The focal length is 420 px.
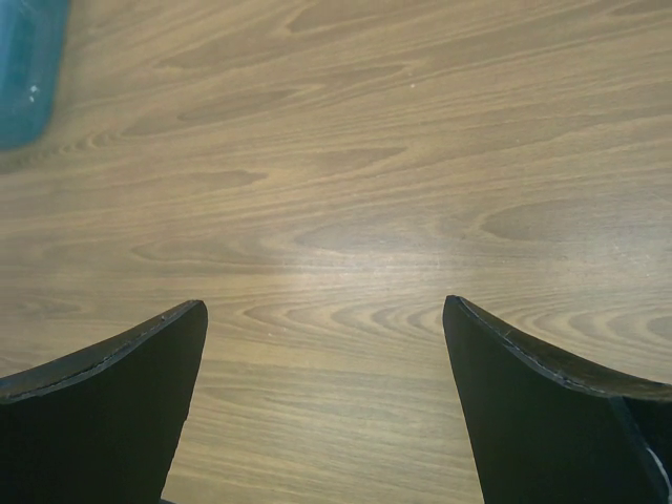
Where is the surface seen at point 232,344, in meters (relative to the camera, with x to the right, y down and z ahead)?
(-0.098, 0.083, 0.384)

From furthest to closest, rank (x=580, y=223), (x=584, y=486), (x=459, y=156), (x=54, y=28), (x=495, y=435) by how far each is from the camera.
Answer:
(x=54, y=28) → (x=459, y=156) → (x=580, y=223) → (x=495, y=435) → (x=584, y=486)

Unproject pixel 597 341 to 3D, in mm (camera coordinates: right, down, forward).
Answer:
(163, 54, 258)

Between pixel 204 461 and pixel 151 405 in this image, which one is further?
pixel 204 461

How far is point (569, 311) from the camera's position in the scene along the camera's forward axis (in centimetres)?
26.7

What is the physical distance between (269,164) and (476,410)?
12.80 inches

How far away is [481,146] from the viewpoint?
1.012ft

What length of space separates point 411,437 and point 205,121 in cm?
36.7

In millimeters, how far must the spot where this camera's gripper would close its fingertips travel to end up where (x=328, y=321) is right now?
198

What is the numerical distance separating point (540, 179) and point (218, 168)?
29.8 cm

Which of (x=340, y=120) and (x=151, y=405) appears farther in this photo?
(x=340, y=120)

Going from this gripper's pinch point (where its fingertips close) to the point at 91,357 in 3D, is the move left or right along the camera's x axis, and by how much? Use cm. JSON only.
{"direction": "left", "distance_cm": 4.9}

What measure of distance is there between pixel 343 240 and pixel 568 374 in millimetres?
274

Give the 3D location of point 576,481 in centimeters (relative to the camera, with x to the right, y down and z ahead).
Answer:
(4.0, 3.8, 6.8)

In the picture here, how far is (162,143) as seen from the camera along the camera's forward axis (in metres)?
0.470

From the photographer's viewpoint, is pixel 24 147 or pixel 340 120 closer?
pixel 340 120

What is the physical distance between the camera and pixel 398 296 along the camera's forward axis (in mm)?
320

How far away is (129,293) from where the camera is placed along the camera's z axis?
45.6 cm

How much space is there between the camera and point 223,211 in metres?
0.413

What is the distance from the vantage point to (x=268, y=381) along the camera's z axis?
36.1 cm

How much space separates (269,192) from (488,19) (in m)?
0.232

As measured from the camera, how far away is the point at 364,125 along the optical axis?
0.356 m

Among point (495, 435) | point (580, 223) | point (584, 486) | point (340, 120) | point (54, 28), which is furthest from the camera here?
point (54, 28)

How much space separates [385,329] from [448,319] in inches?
6.97

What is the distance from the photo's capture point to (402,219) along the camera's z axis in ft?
1.075

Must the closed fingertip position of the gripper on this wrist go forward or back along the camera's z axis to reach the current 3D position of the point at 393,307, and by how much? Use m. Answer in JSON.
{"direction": "forward", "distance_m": 0.171}

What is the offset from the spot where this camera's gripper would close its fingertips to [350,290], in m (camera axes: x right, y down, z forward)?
(0.015, 0.009, 0.190)
